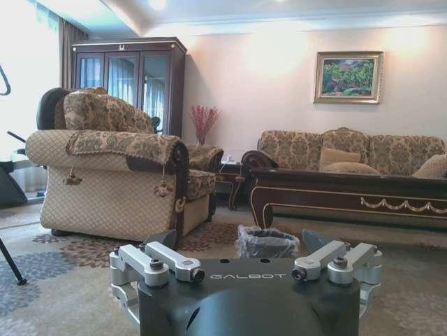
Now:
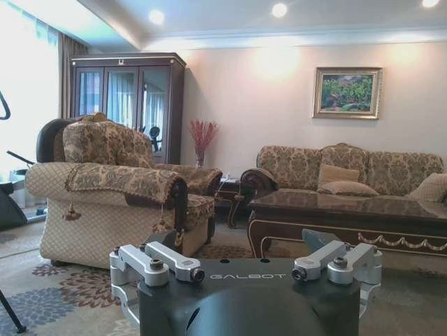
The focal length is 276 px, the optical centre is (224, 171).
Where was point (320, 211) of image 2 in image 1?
[324, 175]
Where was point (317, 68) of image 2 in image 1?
[318, 53]
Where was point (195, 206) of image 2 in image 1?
[196, 176]
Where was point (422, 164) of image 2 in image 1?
[424, 147]
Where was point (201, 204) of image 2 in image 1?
[202, 175]
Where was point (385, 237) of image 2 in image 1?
[388, 201]
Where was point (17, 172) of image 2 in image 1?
[18, 151]
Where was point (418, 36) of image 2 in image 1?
[420, 19]
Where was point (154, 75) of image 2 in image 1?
[154, 60]
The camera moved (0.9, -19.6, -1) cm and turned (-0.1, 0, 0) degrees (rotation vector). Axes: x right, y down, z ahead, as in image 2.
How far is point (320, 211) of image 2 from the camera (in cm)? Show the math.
Match in image 1: (324, 175)
Lens distortion: small
Without the rotation = (324, 175) rotated by (0.1, 0, 0) degrees = (324, 175)
Parallax in y = 175 - 211 = -36 px
Pixels from centre = 175 - 171 = 4 px
Depth = (focal length × move down - pixels from centre × move ahead) / parallax = (276 × (-19.6) - 4 × (-1)) / (-36) = (-5409.6 - (-4)) / (-36) = -5405.6 / (-36) = 150.2 cm
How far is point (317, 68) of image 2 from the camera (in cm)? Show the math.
Match in image 1: (318, 53)
Lens distortion: small
Without the rotation = (318, 53) rotated by (0.1, 0, 0) degrees = (318, 52)
Parallax in y = 52 - 68 = -16 px
Pixels from centre = 52 - 171 = -119 px
Depth = (focal length × move down - pixels from centre × move ahead) / parallax = (276 × (-19.6) - (-119) × (-1)) / (-16) = (-5409.6 - 119) / (-16) = -5528.6 / (-16) = 345.5 cm
